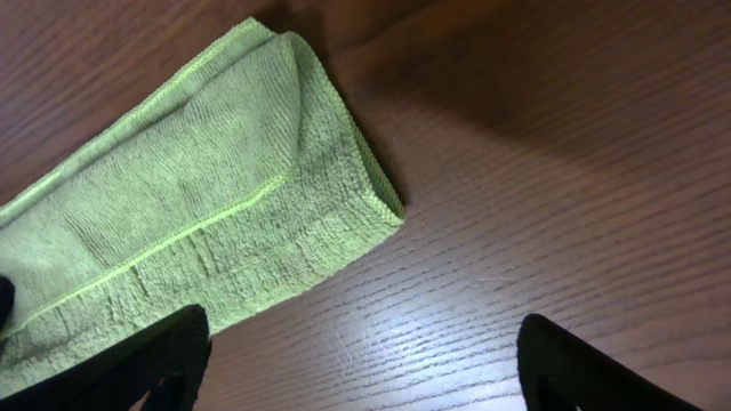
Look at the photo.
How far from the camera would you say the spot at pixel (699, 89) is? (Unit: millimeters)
140 millimeters

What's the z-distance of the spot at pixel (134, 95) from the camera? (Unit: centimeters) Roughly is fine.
20 centimeters

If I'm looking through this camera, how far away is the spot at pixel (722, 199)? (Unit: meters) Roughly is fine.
0.14 meters

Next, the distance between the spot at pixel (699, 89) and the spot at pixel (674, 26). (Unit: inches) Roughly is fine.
1 inch

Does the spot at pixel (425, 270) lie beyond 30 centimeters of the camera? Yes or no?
no

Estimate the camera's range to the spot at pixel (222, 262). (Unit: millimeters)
196 millimeters

